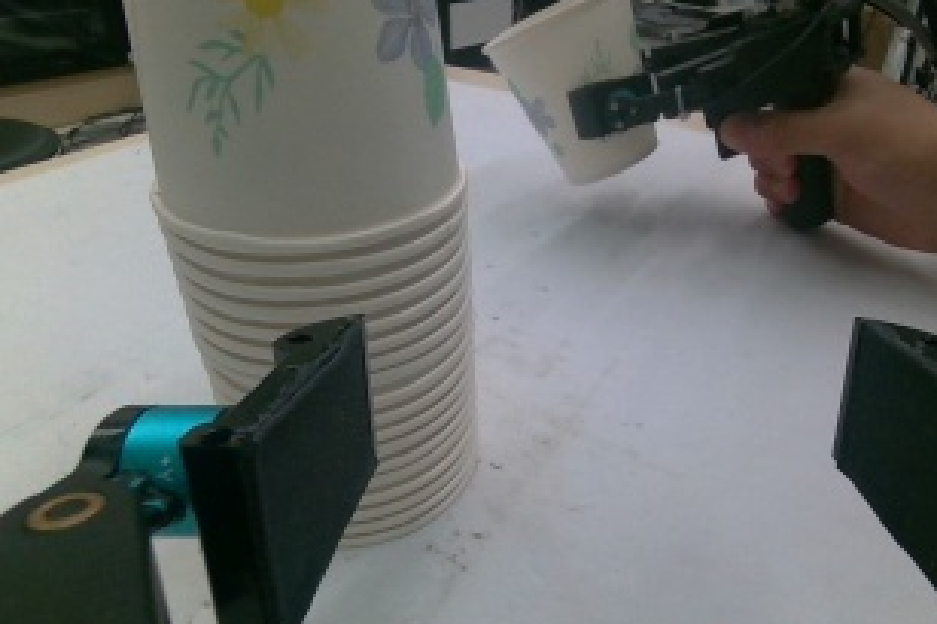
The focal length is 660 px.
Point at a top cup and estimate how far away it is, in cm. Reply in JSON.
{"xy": [293, 86], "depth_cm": 11.9}
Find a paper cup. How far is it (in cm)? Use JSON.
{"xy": [567, 50], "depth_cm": 30.5}
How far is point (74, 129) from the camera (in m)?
2.19
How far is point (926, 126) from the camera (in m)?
0.28
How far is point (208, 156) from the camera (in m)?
0.13
